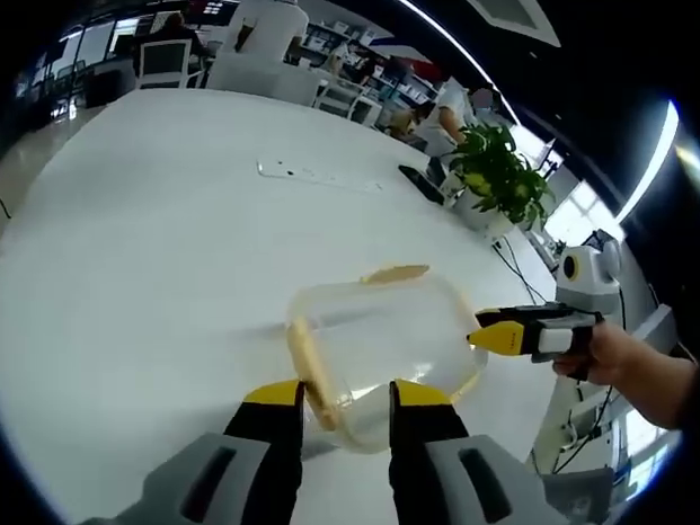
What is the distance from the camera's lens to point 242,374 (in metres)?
0.152

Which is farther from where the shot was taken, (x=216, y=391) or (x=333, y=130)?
(x=333, y=130)

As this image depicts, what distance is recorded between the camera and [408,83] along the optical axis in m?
3.540

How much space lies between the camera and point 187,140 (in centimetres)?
30.9

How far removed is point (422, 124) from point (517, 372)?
5.014 feet

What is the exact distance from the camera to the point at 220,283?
192 millimetres

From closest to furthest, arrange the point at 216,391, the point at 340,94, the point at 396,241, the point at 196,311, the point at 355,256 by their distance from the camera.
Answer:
the point at 216,391, the point at 196,311, the point at 355,256, the point at 396,241, the point at 340,94

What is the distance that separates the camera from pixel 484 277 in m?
0.477

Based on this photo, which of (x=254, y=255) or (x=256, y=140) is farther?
(x=256, y=140)

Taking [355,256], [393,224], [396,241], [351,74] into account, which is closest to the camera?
[355,256]

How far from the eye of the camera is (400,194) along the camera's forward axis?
53.7 centimetres

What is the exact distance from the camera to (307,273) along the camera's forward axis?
249 millimetres

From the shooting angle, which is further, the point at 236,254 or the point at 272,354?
the point at 236,254

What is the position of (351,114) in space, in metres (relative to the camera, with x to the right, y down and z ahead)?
(0.019, -1.962, 2.718)

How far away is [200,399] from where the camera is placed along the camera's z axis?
123 millimetres

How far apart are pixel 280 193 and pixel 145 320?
0.245 m

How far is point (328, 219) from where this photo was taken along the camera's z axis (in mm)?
332

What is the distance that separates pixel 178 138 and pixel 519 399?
74.4cm

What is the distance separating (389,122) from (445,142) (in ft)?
3.596

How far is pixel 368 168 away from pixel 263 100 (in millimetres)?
480

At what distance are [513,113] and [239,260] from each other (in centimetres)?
667.7

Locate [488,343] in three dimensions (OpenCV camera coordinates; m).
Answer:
(0.116, 0.066, 0.167)

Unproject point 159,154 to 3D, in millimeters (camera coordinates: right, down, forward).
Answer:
(-295, -172, 254)
